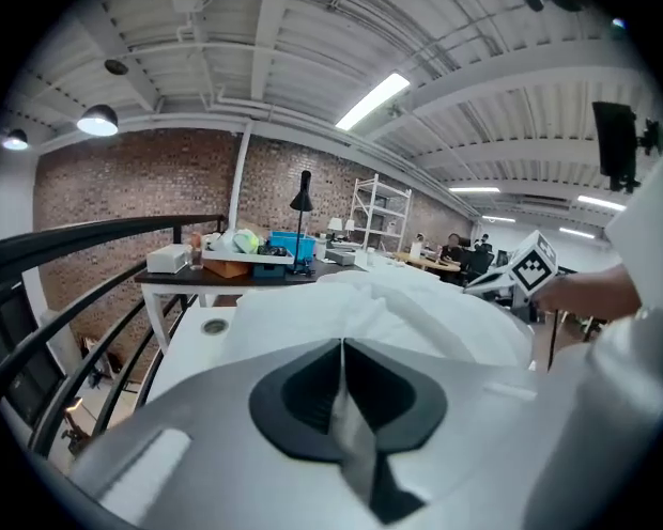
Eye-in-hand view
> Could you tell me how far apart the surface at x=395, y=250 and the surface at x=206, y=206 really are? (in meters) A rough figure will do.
about 4.1 metres
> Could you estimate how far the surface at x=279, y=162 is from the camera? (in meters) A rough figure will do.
about 2.4 metres
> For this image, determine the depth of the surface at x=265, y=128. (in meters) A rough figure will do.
about 2.1 metres
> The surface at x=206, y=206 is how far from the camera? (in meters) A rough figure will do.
about 2.1 metres
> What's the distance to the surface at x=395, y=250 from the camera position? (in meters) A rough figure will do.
about 4.0 metres
